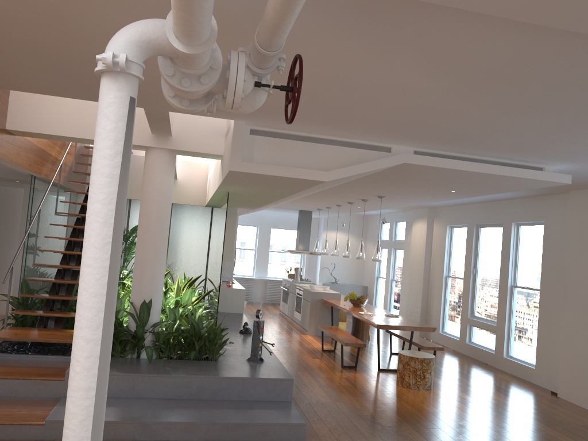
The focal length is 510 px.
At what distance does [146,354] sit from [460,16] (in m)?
4.19

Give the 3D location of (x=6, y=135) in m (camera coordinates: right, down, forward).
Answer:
(-2.88, -0.86, 5.11)

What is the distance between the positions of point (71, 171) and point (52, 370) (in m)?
4.14

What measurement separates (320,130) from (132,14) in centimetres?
230

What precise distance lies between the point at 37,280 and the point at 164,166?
2128mm

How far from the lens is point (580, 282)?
6.46 metres

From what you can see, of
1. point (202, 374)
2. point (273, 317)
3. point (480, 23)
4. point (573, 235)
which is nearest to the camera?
point (480, 23)

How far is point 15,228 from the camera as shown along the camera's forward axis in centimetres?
919

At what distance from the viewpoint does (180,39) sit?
1.43m

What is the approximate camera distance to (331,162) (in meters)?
4.74

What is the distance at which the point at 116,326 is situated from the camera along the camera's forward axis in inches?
208

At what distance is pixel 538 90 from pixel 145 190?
152 inches

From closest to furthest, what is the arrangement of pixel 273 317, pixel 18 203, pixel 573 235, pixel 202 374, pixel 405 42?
pixel 405 42 < pixel 202 374 < pixel 573 235 < pixel 18 203 < pixel 273 317

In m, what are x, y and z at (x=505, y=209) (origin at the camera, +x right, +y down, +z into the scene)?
(3.46, -0.17, 8.34)

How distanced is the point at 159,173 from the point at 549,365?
5.78 m

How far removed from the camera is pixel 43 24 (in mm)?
2677

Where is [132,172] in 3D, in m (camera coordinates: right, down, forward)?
(-2.99, -0.89, 9.44)

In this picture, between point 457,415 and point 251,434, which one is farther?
point 457,415

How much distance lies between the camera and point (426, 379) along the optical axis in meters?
6.41

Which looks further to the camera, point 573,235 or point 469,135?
point 573,235

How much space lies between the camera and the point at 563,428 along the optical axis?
17.5ft

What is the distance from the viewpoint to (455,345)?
9.43 metres

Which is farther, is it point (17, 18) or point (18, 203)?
point (18, 203)
